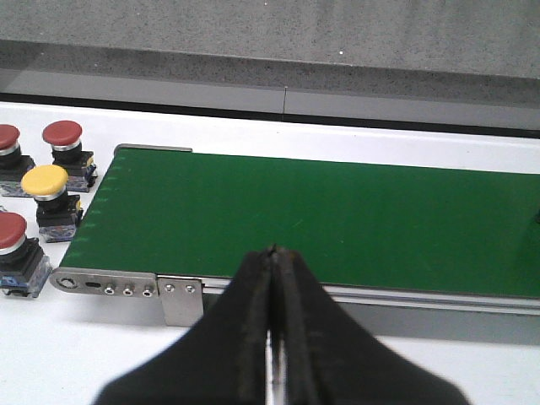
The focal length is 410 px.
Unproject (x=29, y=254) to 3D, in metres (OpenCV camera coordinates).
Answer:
(-0.206, 0.060, 0.356)

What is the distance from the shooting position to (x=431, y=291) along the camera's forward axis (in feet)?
1.043

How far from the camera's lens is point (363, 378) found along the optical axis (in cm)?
5.9

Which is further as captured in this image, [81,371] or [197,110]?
[197,110]

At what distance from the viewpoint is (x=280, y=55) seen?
0.533m

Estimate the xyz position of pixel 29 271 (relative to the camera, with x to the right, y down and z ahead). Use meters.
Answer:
(-0.205, 0.074, 0.355)

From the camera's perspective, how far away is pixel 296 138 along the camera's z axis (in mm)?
568

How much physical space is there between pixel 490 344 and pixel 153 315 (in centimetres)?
29.4

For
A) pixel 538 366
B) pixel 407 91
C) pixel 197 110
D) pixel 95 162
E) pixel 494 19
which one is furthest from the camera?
pixel 494 19

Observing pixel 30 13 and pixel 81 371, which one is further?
pixel 30 13

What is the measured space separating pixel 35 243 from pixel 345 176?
0.290 m

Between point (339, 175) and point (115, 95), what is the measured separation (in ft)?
1.165

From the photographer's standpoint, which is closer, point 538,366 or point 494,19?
point 538,366

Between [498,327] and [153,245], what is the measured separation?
12.22 inches

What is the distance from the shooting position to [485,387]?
0.333m

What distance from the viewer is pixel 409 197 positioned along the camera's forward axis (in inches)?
15.47

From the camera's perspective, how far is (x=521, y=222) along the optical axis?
0.375m

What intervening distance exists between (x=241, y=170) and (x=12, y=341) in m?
0.240

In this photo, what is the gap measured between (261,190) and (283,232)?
5.5 centimetres

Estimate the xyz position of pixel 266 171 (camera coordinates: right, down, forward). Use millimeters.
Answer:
(-4, -12, 409)

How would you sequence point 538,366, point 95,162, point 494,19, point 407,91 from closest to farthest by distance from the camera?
point 538,366 < point 95,162 < point 407,91 < point 494,19

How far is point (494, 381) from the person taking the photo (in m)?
0.337

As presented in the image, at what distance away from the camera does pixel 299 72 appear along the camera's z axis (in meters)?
0.539
